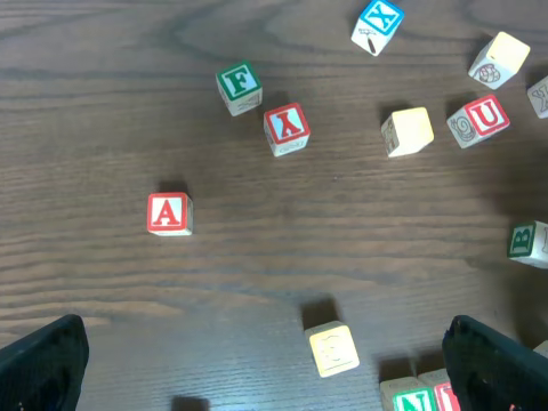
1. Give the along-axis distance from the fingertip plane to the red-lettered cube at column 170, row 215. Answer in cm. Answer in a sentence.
Depth-wise, along the approach, the red-lettered cube at column 170, row 215 lies in front of the fingers by 18.2 cm.
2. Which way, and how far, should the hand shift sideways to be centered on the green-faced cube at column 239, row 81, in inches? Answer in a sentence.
In the left-right direction, the green-faced cube at column 239, row 81 is displaced from the claw by 0.8 in left.
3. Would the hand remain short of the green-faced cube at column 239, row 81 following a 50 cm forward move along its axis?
no
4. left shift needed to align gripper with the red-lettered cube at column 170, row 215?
yes
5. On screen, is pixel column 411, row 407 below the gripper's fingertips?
Yes.
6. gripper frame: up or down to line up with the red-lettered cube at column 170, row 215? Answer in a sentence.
In the gripper frame, pointing straight at the red-lettered cube at column 170, row 215 requires the gripper to move down.
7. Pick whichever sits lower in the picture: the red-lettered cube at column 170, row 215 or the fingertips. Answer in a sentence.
In the picture, the fingertips appear lower than the red-lettered cube at column 170, row 215.
